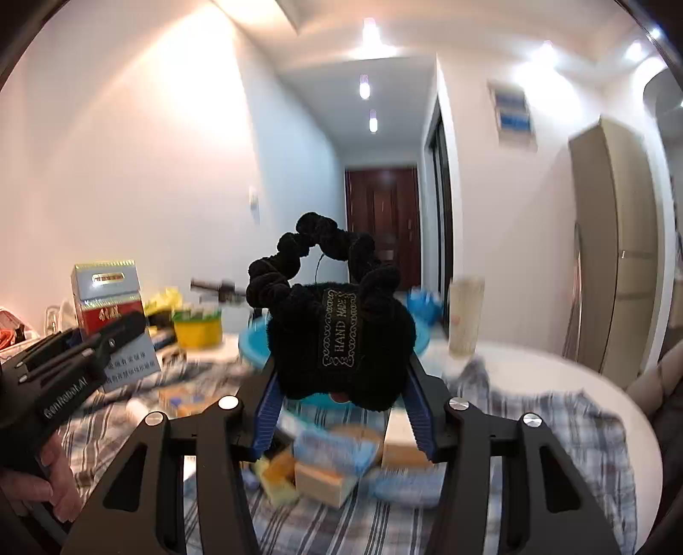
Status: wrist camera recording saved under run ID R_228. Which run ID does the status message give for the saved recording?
R_228
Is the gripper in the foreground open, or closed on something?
It is closed on a fuzzy black item, holding it between its jaws.
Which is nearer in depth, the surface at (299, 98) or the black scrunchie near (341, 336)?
The closer one is the black scrunchie near (341, 336).
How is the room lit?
By bright ceiling lights
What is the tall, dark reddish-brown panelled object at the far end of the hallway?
It is a door.
